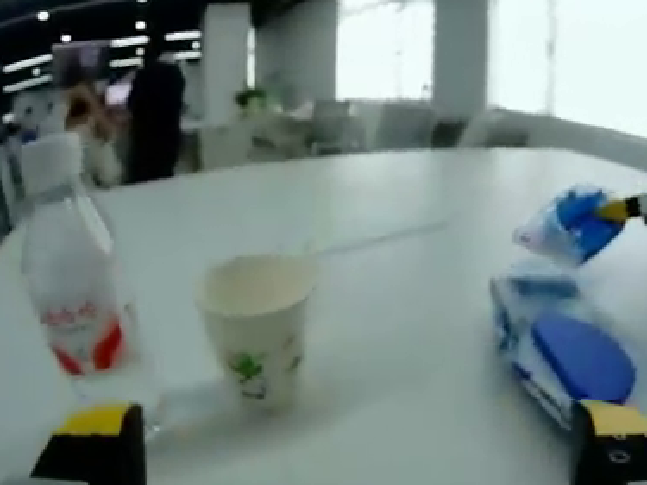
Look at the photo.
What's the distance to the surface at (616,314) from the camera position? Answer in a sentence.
The depth at the surface at (616,314) is 27.8 centimeters.

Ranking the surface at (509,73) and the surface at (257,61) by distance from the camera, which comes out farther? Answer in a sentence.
Of the surface at (509,73) and the surface at (257,61), the one sitting further away is the surface at (257,61).

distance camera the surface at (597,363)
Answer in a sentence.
The estimated depth of the surface at (597,363) from the camera is 18.9 centimeters.

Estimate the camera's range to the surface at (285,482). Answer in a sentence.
In this image, the depth of the surface at (285,482) is roughly 16.3 centimeters.

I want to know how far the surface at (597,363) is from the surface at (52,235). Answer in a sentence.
Going straight from the surface at (597,363) to the surface at (52,235) covers 32.4 centimeters.

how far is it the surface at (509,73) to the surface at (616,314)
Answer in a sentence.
Taking depth into account, the surface at (509,73) and the surface at (616,314) are 269.1 centimeters apart.

